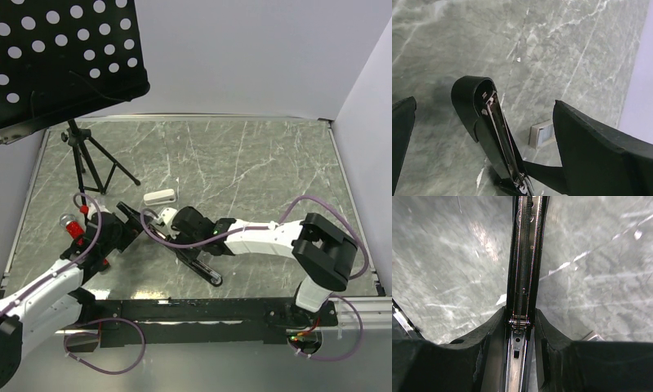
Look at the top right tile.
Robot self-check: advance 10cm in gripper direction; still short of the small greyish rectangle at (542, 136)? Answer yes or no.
no
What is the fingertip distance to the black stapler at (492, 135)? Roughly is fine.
about 4cm
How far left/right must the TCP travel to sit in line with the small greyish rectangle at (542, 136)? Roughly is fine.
right: 7cm
